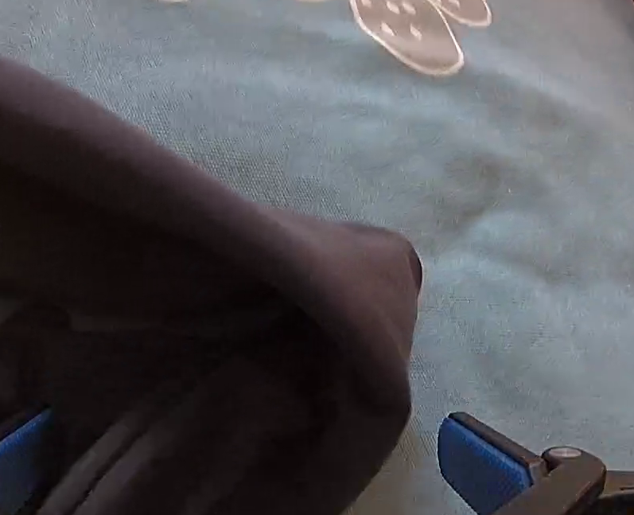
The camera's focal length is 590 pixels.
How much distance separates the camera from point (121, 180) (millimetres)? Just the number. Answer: 117
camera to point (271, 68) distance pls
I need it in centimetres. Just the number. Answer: 22.1
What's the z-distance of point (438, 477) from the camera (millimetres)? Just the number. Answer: 190
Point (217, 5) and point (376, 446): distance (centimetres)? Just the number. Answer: 17.5
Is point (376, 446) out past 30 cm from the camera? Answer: no
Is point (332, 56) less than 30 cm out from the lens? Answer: yes
